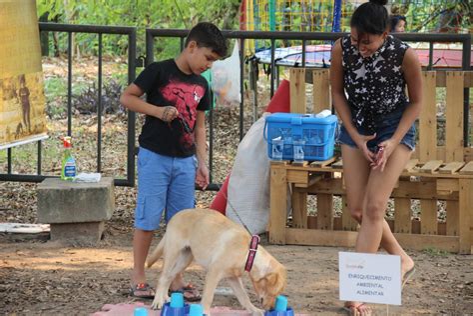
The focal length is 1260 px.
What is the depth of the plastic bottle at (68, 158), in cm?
1034.5
